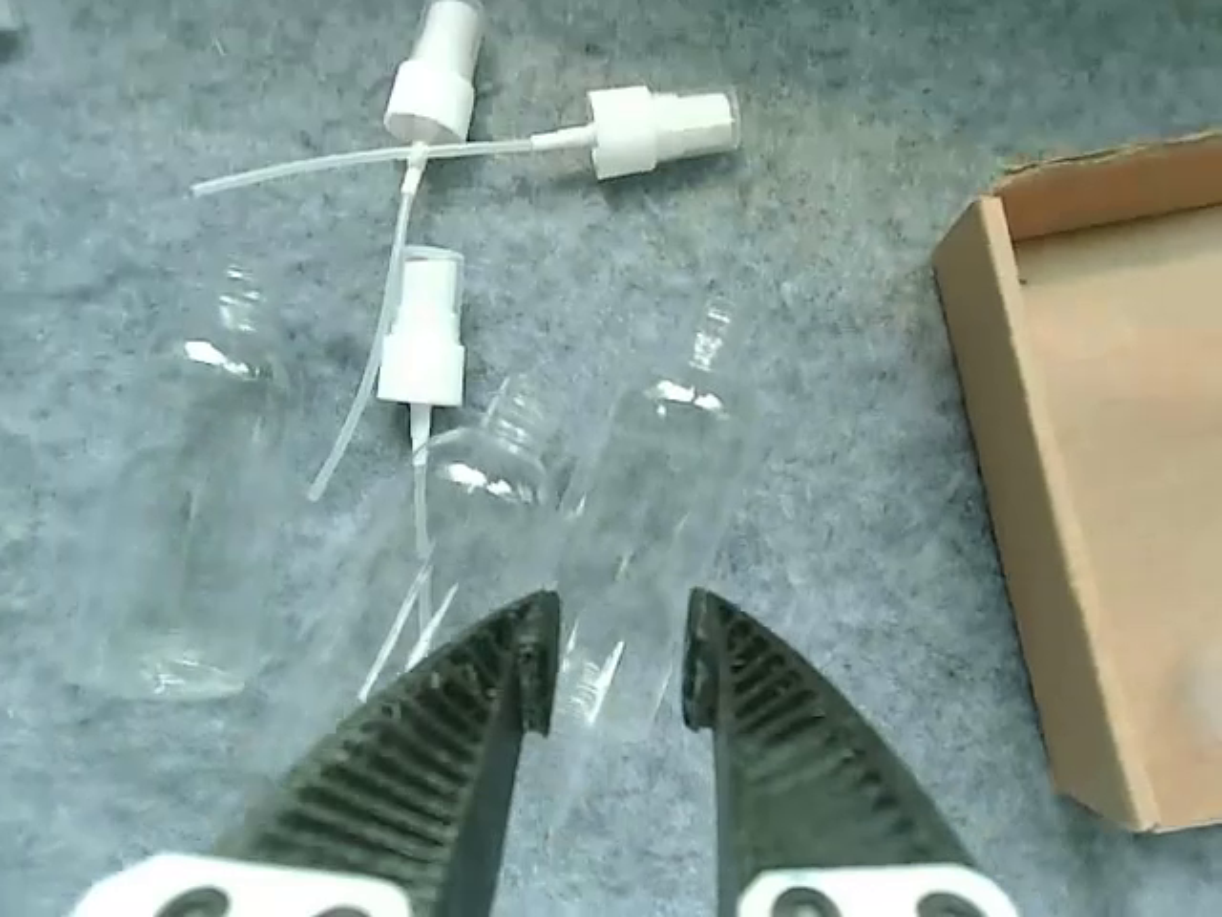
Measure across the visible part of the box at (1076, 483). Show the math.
True size ≈ 15.8 cm
Edge pixels: (1076, 157), (1076, 801)
Size in the image = 801 − 157 = 644 px
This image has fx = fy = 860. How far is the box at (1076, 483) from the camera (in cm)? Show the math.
Distance = focal length × true size / size in the image = 860 × 15.8 / 644 = 21.1 cm
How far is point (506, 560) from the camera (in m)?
0.241
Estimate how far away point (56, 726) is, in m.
0.238
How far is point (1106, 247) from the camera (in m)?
0.245
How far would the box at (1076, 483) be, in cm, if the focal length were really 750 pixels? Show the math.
Distance = focal length × true size / size in the image = 750 × 15.8 / 644 = 18.4 cm
